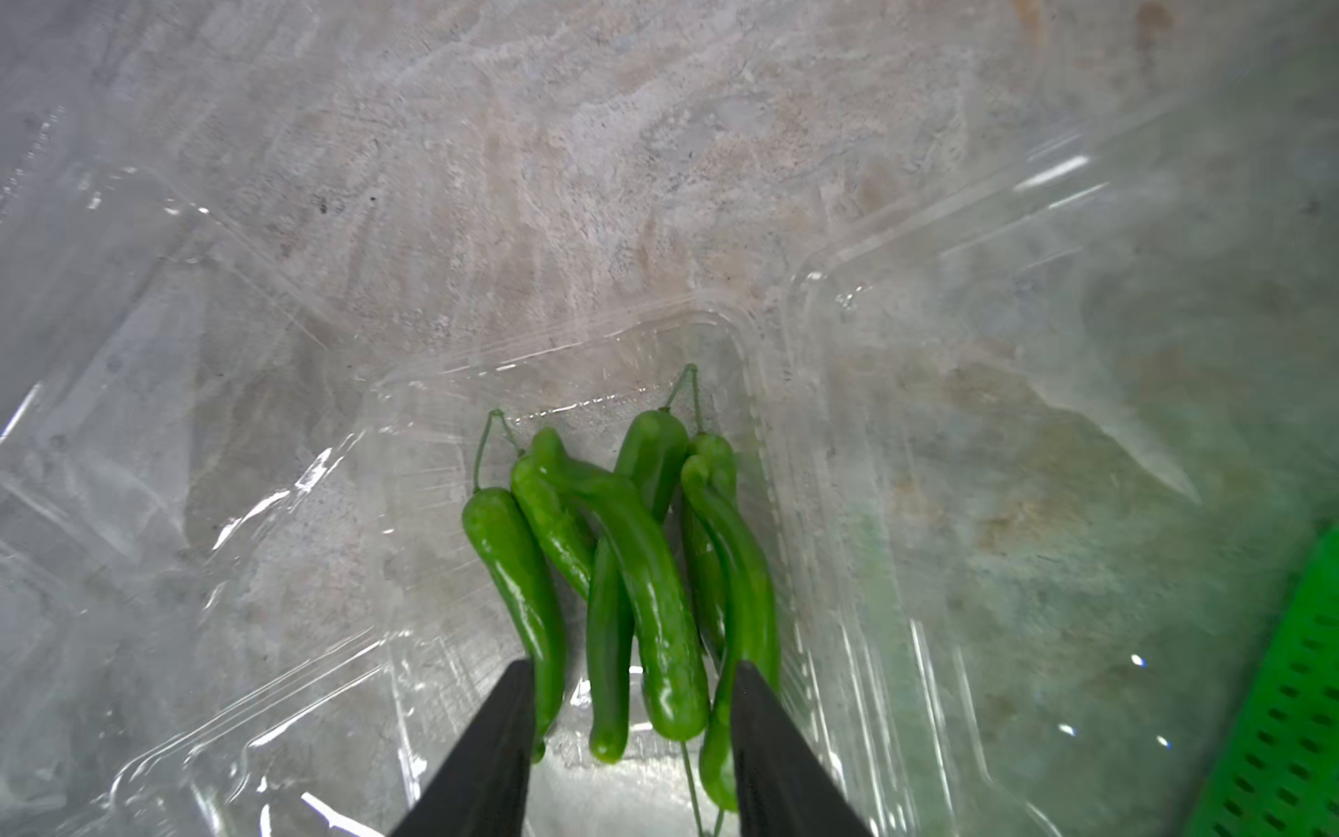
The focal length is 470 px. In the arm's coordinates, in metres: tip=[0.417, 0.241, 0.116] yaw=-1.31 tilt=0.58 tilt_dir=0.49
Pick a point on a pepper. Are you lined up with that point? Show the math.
Pepper: pixel (495, 524)
Where the gripper would land: (672, 610)
Offset right in the image: about -0.069 m
Offset up in the image: about 0.021 m
Image right, in the arm's axes = (cos(yaw), sin(yaw)) = (cos(-1.31), sin(-1.31)) = (0.258, -0.966)
Image up, in the arm's axes = (-sin(yaw), cos(yaw)) = (0.966, 0.258)
Move = offset right * image right + offset up * image up = -0.069 * (0.258, -0.966) + 0.021 * (0.966, 0.258) = (0.002, 0.072) m
New position = tip + move = (0.417, 0.241) + (0.002, 0.072) = (0.419, 0.313) m
Distance to move = sqrt(0.002^2 + 0.072^2) = 0.072 m
Lined up (within 0.02 m)? 0.072 >= 0.02, so no
